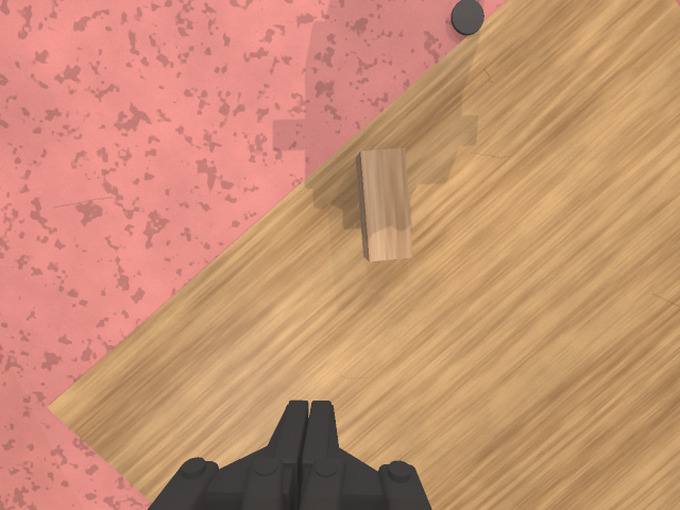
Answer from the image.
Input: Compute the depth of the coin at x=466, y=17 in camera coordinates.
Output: 20.0 centimeters
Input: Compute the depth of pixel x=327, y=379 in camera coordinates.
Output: 21.9 centimeters
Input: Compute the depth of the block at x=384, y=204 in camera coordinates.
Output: 18.6 centimeters
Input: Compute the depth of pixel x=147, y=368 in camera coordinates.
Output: 21.1 centimeters
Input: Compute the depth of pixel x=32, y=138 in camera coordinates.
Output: 19.5 centimeters
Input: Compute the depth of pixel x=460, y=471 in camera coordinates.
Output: 23.2 centimeters
